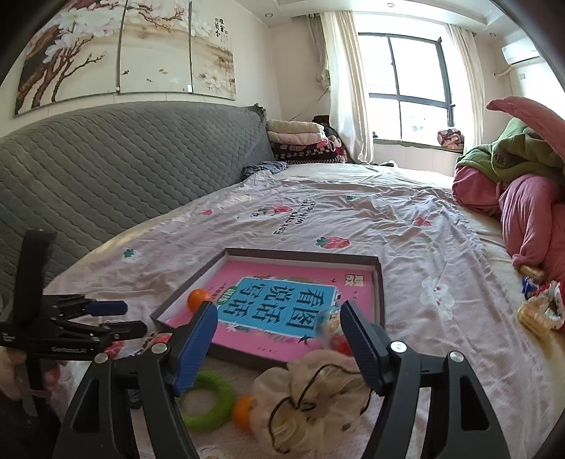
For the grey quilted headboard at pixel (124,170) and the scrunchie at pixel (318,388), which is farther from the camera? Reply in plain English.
Looking at the grey quilted headboard at pixel (124,170) and the scrunchie at pixel (318,388), the one further back is the grey quilted headboard.
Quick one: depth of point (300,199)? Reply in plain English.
As far as I can tell, point (300,199) is 0.755 m from the camera.
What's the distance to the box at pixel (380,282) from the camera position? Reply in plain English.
From the lens, the box at pixel (380,282) is about 0.294 m away.
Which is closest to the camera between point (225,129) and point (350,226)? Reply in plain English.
Point (225,129) and point (350,226) differ in depth, and the closer of them is point (350,226).
